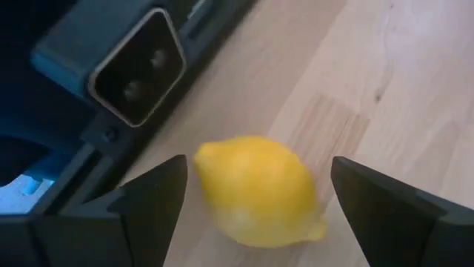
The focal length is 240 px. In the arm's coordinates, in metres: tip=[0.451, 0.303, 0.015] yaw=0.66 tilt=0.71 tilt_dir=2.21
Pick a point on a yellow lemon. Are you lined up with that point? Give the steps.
Yellow lemon: pixel (259, 188)
Going straight down, the gripper lands at: (260, 174)
Gap right in the image ≈ -0.003 m
Gap up in the image ≈ -0.009 m
Image right, in the arm's axes = (cos(yaw), sin(yaw)) = (cos(0.66), sin(0.66)) = (0.790, 0.613)
Image up, in the arm's axes = (-sin(yaw), cos(yaw)) = (-0.613, 0.790)
Move = gap right × image right + gap up × image up = -0.003 × (0.790, 0.613) + (-0.009) × (-0.613, 0.790) = (0.003, -0.009) m
Target = tip + move = (0.451, 0.303) + (0.003, -0.009) = (0.454, 0.294) m
Distance to move = √(0.003² + (-0.009)²) = 0.009 m
Lined up (within 0.02 m)? 0.009 < 0.02, so yes
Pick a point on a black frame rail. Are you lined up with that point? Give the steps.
Black frame rail: pixel (198, 53)
Going straight down, the gripper lands at: (260, 174)
Gap right in the image ≈ -0.032 m
Gap up in the image ≈ 0.069 m
Image right, in the arm's axes = (cos(yaw), sin(yaw)) = (cos(0.66), sin(0.66)) = (0.790, 0.613)
Image up, in the arm's axes = (-sin(yaw), cos(yaw)) = (-0.613, 0.790)
Move = gap right × image right + gap up × image up = -0.032 × (0.790, 0.613) + 0.069 × (-0.613, 0.790) = (-0.068, 0.035) m
Target = tip + move = (0.451, 0.303) + (-0.068, 0.035) = (0.383, 0.338) m
Distance to move = √((-0.068)² + 0.035²) = 0.076 m
Lined up (within 0.02 m)? 0.076 ≥ 0.02, so no
